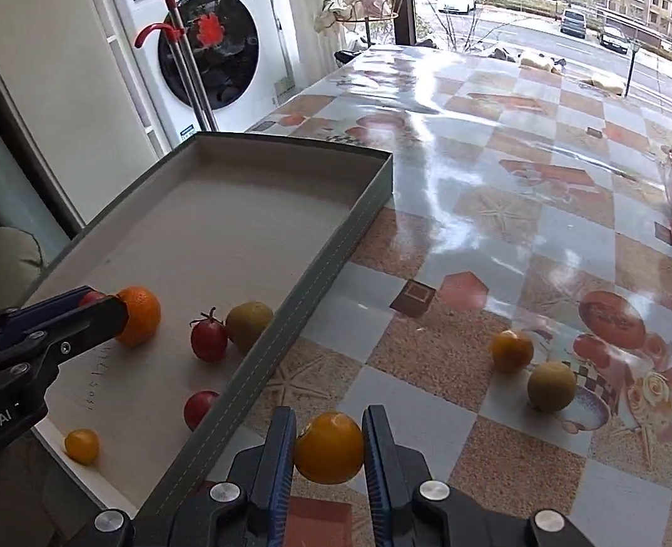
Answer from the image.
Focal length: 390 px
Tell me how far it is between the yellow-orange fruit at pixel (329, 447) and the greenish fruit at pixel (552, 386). Approximately 122 mm.
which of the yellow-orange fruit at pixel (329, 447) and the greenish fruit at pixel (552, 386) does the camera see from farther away The greenish fruit.
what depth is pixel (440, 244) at Approximately 256 mm.
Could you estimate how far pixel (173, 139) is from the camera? Approximately 1227 mm.
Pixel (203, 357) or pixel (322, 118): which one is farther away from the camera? Pixel (322, 118).
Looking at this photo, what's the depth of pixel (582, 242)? Approximately 244 mm.
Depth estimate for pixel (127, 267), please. Approximately 278 mm.
